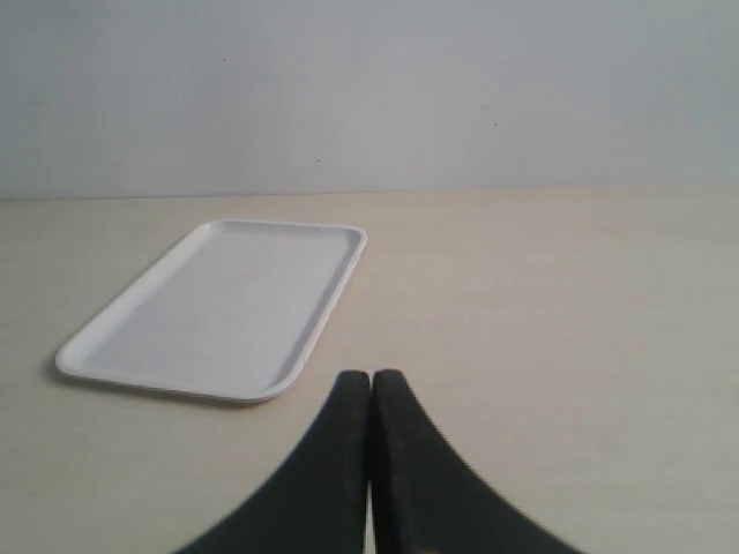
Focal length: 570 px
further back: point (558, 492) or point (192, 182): Point (192, 182)
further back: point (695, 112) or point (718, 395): Point (695, 112)
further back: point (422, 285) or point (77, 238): Point (77, 238)
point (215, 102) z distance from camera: 25.2 inches
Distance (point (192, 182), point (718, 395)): 22.8 inches
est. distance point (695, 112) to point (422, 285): 14.3 inches
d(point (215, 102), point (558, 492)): 20.5 inches
